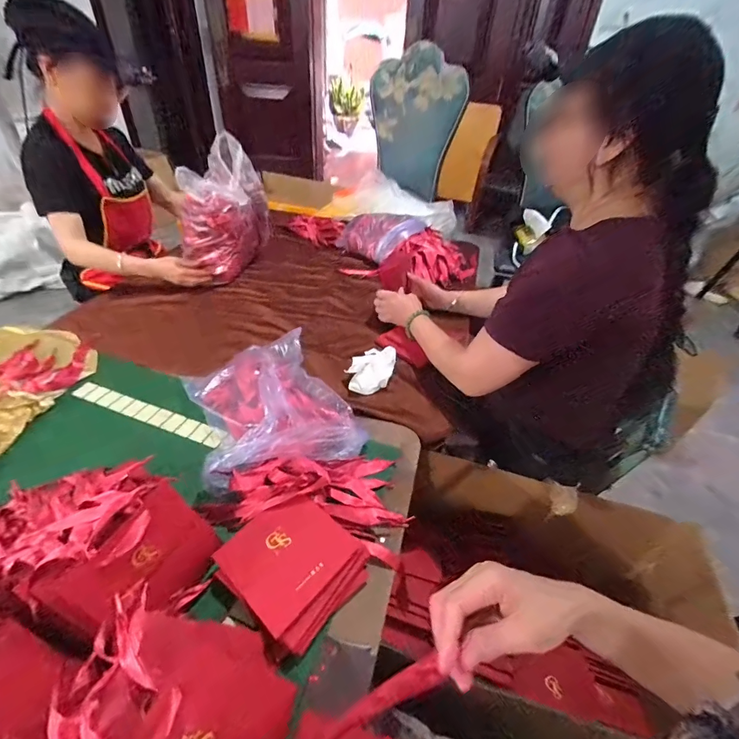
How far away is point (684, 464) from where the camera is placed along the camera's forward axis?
4.295ft

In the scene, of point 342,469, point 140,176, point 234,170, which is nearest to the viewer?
point 342,469

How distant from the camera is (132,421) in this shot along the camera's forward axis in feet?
2.284

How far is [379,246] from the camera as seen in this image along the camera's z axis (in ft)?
3.926

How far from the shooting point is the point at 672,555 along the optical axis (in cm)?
66.8

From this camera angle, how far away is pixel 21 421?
666mm

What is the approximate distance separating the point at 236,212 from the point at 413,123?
1218mm

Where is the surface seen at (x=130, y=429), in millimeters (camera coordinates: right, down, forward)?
(-428, 108, 685)

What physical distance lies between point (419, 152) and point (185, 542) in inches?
76.32

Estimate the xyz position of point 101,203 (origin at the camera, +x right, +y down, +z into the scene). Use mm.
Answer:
(-739, -457, 1055)

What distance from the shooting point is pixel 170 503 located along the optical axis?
49.1 centimetres

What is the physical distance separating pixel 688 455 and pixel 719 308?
1390 mm

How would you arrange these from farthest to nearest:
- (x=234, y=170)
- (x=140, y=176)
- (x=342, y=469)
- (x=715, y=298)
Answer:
1. (x=715, y=298)
2. (x=140, y=176)
3. (x=234, y=170)
4. (x=342, y=469)

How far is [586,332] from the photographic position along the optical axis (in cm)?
74.8

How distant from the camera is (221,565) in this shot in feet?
1.595

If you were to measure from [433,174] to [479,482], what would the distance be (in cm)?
166.5

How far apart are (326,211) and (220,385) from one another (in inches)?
52.23

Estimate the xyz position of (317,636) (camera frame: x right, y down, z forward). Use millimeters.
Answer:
(-62, 318, 457)

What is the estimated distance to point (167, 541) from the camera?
47.4 centimetres

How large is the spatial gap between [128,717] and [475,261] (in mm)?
1294

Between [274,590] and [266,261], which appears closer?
[274,590]

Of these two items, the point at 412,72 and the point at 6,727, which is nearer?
the point at 6,727

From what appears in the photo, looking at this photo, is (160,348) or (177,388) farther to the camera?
(160,348)
